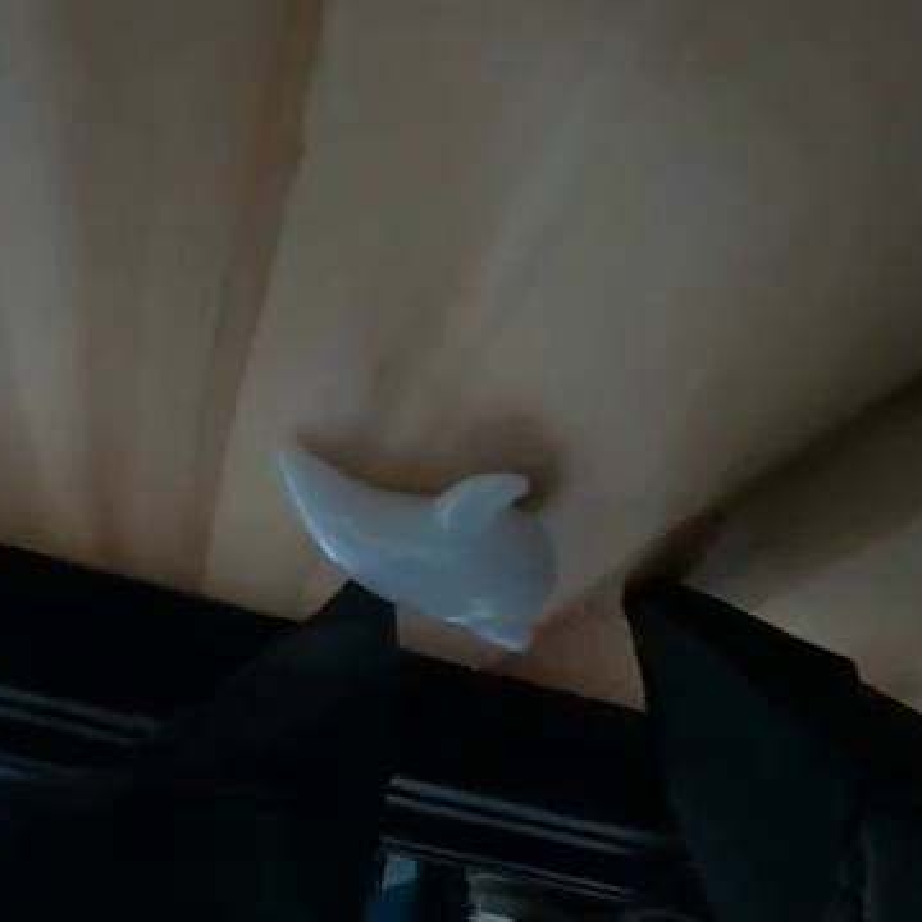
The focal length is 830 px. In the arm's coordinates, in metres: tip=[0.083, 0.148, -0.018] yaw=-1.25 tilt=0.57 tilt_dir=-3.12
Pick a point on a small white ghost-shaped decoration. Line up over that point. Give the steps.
Small white ghost-shaped decoration: at (446, 554)
Going straight down, the gripper lands at: (543, 613)
Offset right in the picture ≈ -0.011 m
Offset up in the picture ≈ 0.020 m
Picture right, in the arm's axes = (cos(yaw), sin(yaw)) = (cos(-1.25), sin(-1.25)) = (0.315, -0.949)
Picture up, in the arm's axes = (-sin(yaw), cos(yaw)) = (0.949, 0.315)
Move = offset right * picture right + offset up * picture up = -0.011 * (0.315, -0.949) + 0.020 * (0.949, 0.315) = (0.016, 0.017) m
New position = tip + move = (0.083, 0.148) + (0.016, 0.017) = (0.099, 0.165) m
Length of the move = sqrt(0.016^2 + 0.017^2) = 0.023 m
Lined up to begin with (within 0.02 m)? 0.023 >= 0.02, so no
